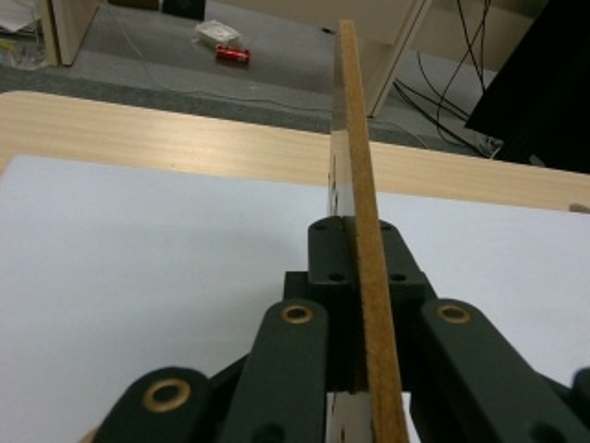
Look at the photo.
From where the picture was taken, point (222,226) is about 24.3 cm away.
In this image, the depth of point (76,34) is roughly 147.3 cm.
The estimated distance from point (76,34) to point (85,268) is 160.2 cm.
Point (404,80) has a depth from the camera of 212.5 cm.
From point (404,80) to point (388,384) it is 228.5 cm.
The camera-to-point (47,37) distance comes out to 134.6 cm.
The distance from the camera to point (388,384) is 6.0 cm.
